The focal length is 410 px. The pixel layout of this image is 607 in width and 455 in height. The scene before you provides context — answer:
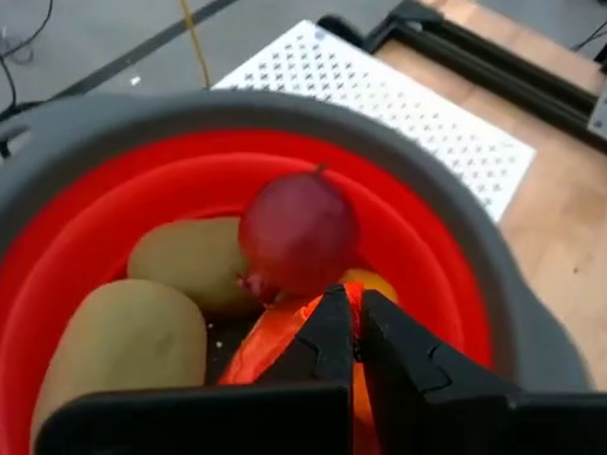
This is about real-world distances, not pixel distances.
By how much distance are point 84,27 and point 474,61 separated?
1810 mm

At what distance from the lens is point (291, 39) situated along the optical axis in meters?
0.332

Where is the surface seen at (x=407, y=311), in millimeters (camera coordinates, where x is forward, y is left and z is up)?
(184, -48, -38)

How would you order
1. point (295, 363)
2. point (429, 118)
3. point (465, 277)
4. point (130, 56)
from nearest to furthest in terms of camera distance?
point (295, 363)
point (465, 277)
point (429, 118)
point (130, 56)

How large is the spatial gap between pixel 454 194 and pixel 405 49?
1.515 ft

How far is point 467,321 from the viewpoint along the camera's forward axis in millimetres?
161

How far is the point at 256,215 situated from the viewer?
15.2 cm

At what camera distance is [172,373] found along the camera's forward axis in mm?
134

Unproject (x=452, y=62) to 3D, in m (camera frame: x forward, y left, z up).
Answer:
(0.545, -0.201, 0.223)

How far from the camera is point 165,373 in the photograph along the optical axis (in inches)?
5.19

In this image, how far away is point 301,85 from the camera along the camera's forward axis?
30.8cm

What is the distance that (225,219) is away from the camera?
0.190m

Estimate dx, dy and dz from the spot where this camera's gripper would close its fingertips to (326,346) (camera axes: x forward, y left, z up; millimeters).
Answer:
(-37, 10, -1)

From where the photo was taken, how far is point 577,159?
0.490 metres

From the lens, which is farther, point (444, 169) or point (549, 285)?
point (549, 285)

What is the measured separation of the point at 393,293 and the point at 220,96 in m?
0.118

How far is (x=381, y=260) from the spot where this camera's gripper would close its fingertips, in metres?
0.091

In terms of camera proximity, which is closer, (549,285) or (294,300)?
(294,300)

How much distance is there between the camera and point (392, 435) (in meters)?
0.075

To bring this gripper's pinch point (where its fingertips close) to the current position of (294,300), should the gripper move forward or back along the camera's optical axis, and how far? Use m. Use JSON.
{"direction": "forward", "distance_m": 0.053}

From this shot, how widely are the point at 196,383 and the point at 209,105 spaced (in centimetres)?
11.5

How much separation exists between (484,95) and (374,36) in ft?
0.545

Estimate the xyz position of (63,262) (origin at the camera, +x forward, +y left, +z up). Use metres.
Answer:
(0.167, 0.097, -0.014)

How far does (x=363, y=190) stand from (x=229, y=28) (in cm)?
194.0

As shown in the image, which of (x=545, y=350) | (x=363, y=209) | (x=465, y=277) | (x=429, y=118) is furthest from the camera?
(x=429, y=118)

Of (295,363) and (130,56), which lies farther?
(130,56)

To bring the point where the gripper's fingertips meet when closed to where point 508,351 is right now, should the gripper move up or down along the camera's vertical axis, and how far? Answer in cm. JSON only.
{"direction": "down", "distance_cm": 2.3}
